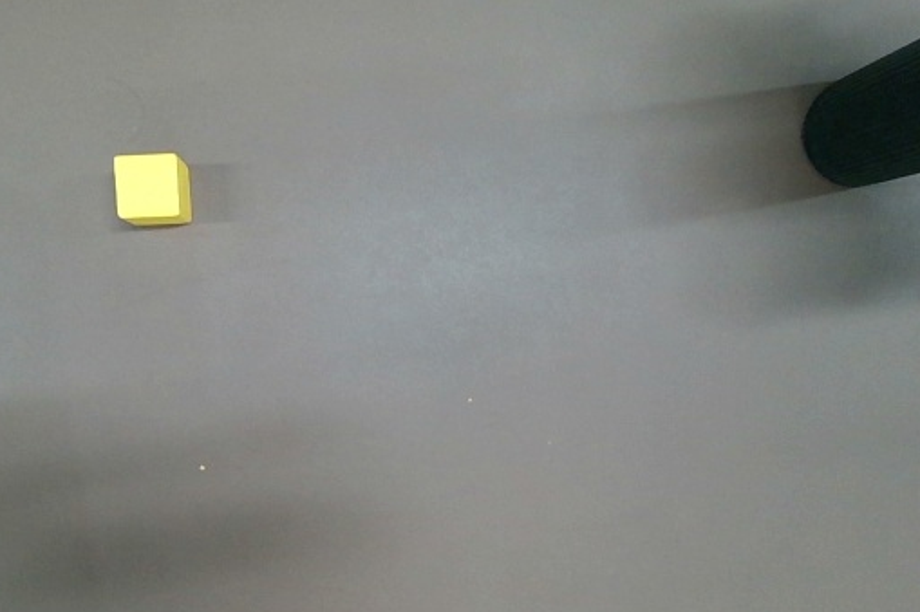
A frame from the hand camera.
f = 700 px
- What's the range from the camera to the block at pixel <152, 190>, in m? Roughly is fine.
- 0.55 metres
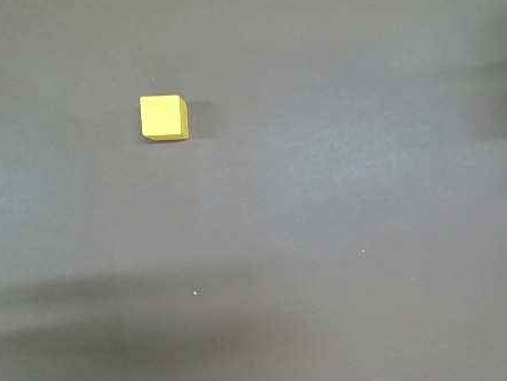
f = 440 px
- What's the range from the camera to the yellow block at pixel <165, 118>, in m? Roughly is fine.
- 0.55 metres
